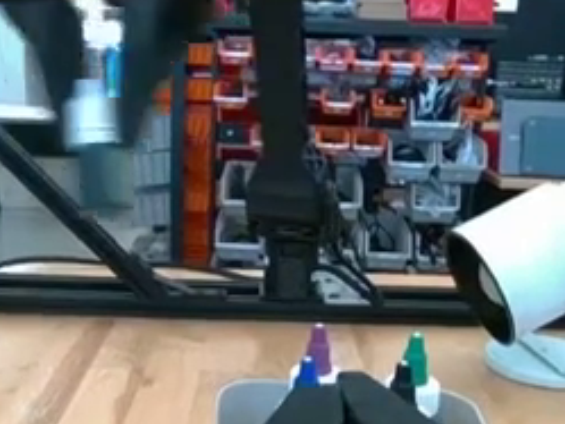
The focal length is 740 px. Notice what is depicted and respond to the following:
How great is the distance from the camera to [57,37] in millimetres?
264

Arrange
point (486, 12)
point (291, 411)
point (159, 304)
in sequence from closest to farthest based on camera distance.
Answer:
point (291, 411) → point (159, 304) → point (486, 12)

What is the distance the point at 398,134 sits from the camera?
2.315 metres

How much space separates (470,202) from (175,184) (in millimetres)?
1006

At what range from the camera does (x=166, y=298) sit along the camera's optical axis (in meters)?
0.742

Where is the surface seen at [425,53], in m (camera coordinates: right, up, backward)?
(0.435, 0.480, -2.298)

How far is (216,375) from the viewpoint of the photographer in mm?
610

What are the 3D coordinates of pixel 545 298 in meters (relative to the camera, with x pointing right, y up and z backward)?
(0.209, -0.069, -0.583)

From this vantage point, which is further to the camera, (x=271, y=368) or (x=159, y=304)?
(x=159, y=304)

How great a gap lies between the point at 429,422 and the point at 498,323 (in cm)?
57.5

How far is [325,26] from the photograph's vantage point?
2.278m

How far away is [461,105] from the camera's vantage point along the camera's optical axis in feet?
7.522

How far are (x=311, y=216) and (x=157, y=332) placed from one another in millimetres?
187

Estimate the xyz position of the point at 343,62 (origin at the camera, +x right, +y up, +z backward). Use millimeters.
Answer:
(186, 453, -2296)

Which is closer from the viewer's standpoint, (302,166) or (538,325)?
(538,325)

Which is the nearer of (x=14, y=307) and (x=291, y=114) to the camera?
(x=291, y=114)

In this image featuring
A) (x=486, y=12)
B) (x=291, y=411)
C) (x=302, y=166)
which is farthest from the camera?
(x=486, y=12)

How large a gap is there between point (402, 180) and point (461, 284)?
5.559 ft

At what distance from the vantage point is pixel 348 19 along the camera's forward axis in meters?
2.277

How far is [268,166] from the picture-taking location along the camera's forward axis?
698 mm

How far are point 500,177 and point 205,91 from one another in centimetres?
98.9

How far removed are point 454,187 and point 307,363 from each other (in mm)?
2016

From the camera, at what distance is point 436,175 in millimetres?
2297
